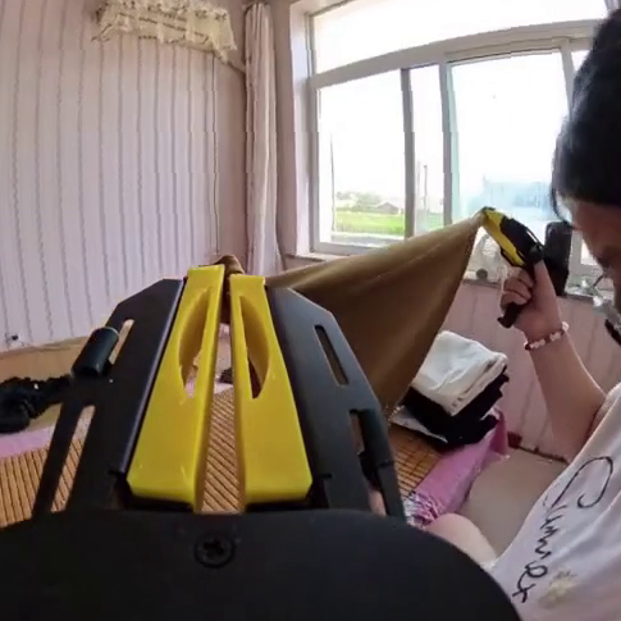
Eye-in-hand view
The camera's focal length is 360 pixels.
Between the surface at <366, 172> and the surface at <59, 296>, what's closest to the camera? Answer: surface at <59, 296>
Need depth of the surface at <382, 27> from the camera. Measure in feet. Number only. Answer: 7.7
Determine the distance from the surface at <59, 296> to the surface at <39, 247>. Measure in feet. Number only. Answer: 1.3
